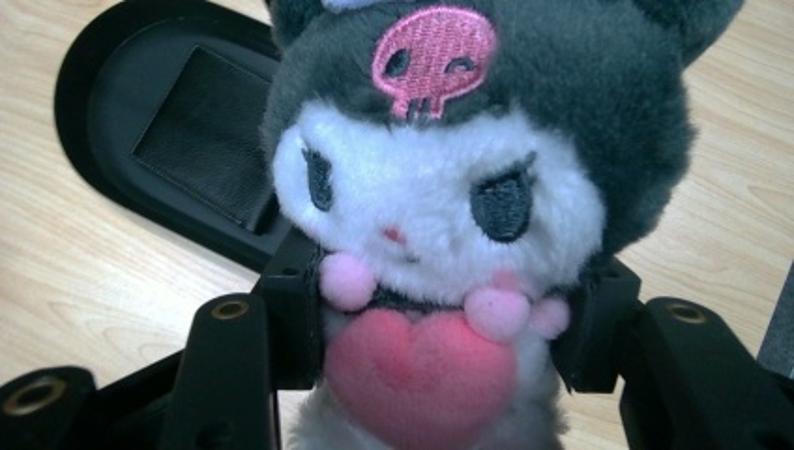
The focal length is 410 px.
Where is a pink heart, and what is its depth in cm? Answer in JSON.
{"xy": [420, 377], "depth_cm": 7.2}
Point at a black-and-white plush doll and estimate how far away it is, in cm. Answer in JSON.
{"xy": [478, 130], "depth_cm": 6.5}
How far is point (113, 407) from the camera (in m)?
0.06
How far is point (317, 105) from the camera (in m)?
0.07
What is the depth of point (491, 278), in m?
0.07
